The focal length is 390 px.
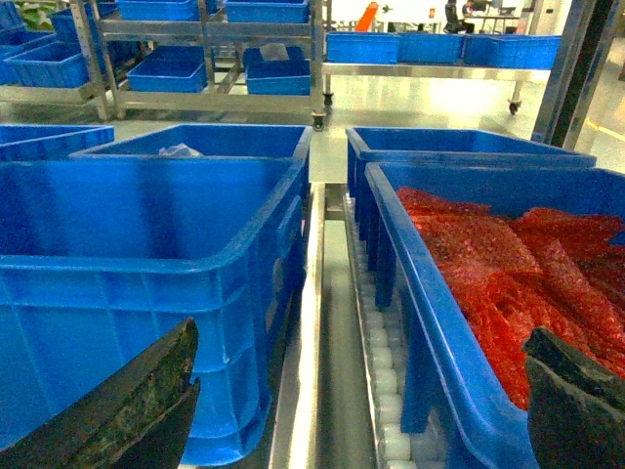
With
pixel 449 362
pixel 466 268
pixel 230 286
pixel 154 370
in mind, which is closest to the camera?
pixel 154 370

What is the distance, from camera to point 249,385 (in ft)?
0.966

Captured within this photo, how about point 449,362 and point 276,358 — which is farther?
point 276,358

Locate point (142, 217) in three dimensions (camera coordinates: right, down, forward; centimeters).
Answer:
(-25.4, -3.8, 56.3)

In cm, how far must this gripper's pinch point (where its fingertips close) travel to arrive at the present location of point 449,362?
9.5

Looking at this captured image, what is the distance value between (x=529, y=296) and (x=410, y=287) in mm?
184

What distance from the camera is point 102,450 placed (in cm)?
6.2

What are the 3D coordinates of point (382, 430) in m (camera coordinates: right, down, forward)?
(0.055, 0.162, 0.340)

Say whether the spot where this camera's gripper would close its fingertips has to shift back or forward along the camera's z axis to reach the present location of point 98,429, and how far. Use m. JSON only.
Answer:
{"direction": "back", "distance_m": 0.038}

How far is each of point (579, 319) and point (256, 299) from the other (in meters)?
0.304

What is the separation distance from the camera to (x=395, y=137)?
1011 mm

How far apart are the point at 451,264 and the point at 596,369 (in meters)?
0.351

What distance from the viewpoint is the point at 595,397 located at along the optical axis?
0.078 meters

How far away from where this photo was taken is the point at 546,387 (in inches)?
3.47

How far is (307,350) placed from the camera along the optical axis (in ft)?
1.331

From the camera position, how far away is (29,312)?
9.49 inches

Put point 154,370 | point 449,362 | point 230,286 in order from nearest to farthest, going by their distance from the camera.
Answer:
point 154,370 < point 449,362 < point 230,286

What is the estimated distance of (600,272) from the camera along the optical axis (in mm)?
462

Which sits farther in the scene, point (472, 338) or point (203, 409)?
point (203, 409)

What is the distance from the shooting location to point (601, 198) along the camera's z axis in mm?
581

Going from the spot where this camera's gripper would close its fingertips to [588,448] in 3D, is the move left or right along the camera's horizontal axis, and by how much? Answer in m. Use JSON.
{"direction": "right", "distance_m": 0.044}

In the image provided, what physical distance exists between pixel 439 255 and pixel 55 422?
42.3 centimetres

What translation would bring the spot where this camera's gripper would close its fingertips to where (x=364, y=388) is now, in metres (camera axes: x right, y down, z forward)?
(0.036, 0.120, 0.285)

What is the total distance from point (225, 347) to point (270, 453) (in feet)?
0.335

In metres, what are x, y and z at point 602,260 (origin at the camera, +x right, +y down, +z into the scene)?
(0.347, 0.020, 0.479)

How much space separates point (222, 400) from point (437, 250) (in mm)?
294

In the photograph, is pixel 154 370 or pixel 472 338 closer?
pixel 154 370
